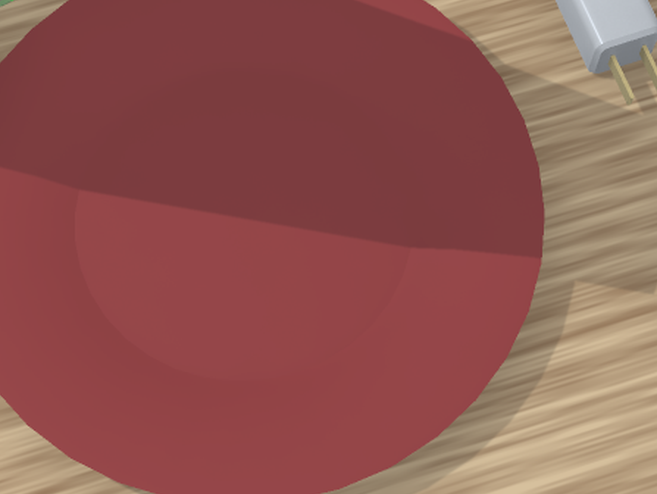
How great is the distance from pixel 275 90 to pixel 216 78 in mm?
23

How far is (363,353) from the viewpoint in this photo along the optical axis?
22.08 inches

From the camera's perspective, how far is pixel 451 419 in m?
0.543

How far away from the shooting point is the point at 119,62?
1.960ft

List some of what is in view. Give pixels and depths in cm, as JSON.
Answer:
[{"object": "plug", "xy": [604, 8], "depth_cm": 59.2}, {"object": "plate", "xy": [243, 225], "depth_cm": 58.0}]

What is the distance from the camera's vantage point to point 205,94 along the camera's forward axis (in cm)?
59.9

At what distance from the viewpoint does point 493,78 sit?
590 mm

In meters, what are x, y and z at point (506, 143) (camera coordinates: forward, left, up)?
(0.582, -0.065, 0.038)

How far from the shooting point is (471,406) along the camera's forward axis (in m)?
0.561

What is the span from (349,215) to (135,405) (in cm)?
10.4

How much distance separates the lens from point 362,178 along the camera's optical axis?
0.587m

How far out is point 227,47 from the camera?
60.3 cm

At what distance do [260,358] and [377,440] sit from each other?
0.171ft

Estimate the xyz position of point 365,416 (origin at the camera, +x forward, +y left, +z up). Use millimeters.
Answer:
(547, -12, -58)
